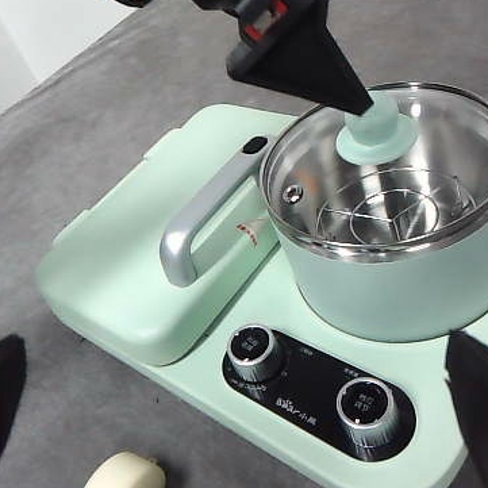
1. How far is the steel pot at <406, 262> from the end effector fingertips in cm?
23.3cm
2. Along the line the hand is pointing, how far ahead of the fingertips does the curved chrome handle at <175, 249> lie in cm?
28.3cm
3. how much left or right till im lined up with the curved chrome handle at <175, 249>
Use cm.
Left by 4.3cm
